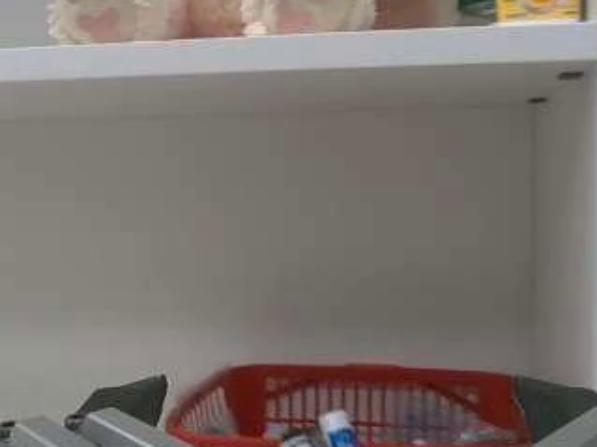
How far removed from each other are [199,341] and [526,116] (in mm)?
332

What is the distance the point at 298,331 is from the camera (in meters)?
0.624

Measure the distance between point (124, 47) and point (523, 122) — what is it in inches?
13.07

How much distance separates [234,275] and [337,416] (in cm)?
23.4

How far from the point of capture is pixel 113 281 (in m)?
0.651

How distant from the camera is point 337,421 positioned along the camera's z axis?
16.40 inches

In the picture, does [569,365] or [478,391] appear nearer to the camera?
[569,365]

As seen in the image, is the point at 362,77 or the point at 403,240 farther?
the point at 403,240

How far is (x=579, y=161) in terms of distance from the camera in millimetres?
393

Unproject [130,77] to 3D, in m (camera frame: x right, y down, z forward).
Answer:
(-0.090, -0.078, 0.392)

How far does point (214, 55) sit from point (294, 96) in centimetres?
11.0

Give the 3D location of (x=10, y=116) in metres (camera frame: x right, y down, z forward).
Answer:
(-0.243, -0.090, 0.619)

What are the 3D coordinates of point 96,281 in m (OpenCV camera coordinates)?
(-0.180, 0.052, 0.655)

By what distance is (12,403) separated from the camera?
26.72 inches

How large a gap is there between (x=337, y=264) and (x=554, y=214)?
19.4 centimetres

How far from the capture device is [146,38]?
41.5cm

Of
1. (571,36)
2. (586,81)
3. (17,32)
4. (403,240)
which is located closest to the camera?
(571,36)

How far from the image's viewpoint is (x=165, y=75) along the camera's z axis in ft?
1.261

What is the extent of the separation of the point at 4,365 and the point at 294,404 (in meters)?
0.276

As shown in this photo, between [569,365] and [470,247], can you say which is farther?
[470,247]

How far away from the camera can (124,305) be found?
651 millimetres

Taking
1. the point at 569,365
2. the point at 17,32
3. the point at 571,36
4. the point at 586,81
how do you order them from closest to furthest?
the point at 571,36, the point at 586,81, the point at 569,365, the point at 17,32

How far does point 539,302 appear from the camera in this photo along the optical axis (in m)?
0.540
